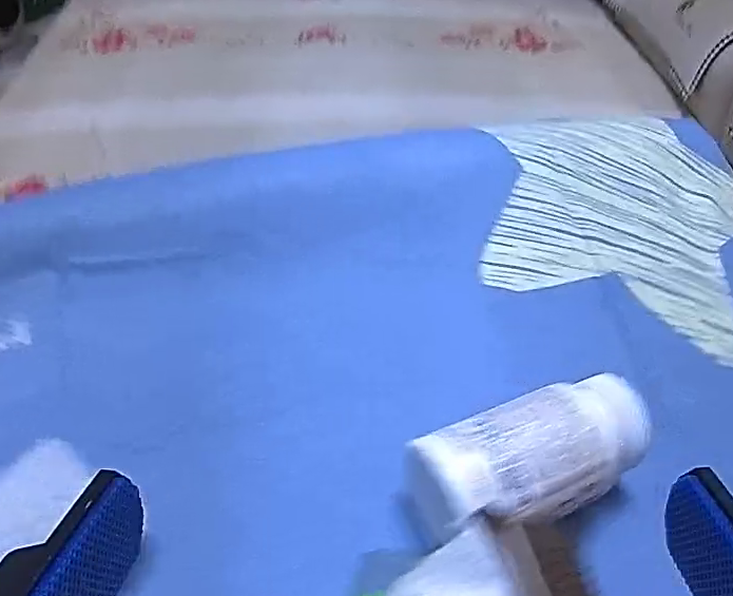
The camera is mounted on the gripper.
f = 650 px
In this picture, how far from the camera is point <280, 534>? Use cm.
22.3cm, roughly.
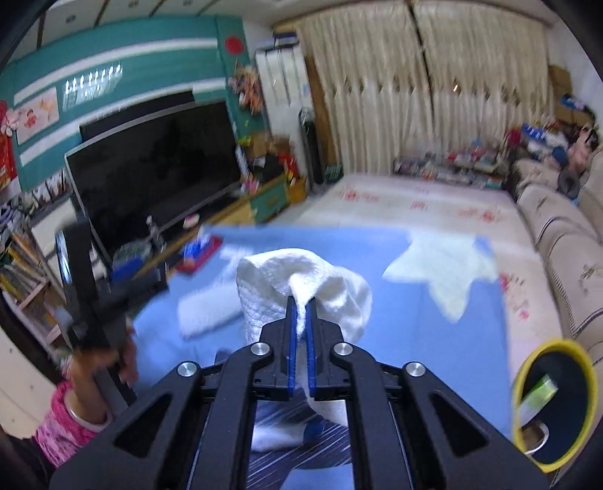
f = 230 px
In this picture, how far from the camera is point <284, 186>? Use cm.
223.7cm, roughly.
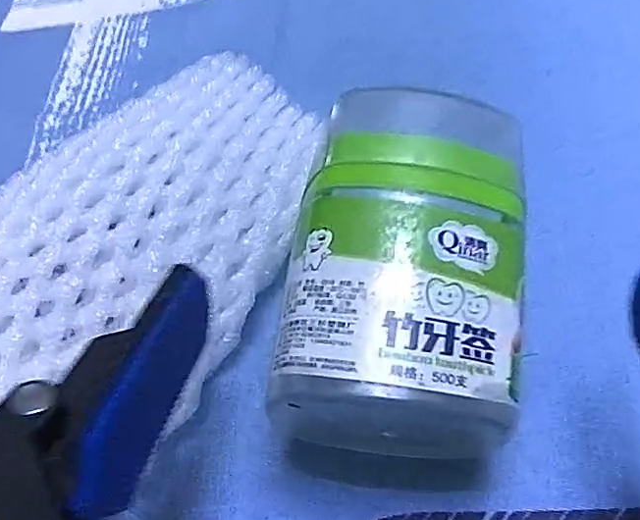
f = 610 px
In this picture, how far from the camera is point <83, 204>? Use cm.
14.5cm, roughly.
